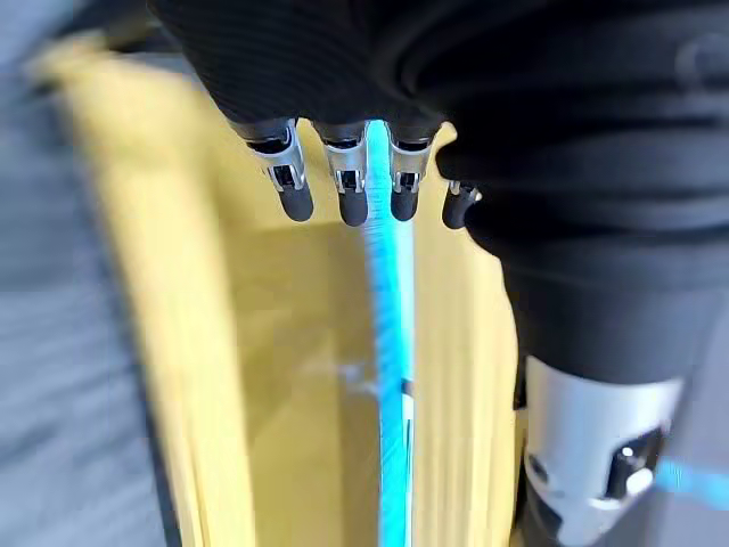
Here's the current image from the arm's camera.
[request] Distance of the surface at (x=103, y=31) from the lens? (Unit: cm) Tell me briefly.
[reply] The camera is separated from the surface at (x=103, y=31) by 27.6cm.
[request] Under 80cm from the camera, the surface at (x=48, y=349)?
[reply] Yep
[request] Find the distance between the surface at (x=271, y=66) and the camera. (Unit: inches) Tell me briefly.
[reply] The camera is separated from the surface at (x=271, y=66) by 2.9in.
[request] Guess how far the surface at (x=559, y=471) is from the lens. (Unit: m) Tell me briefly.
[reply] From where the picture was taken, the surface at (x=559, y=471) is about 0.078m away.
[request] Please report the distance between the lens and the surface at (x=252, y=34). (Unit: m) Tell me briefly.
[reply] The range from the camera to the surface at (x=252, y=34) is 0.068m.
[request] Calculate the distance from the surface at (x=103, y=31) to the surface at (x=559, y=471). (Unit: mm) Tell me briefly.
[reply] Measured in 3D, the distance from the surface at (x=103, y=31) to the surface at (x=559, y=471) is 402mm.
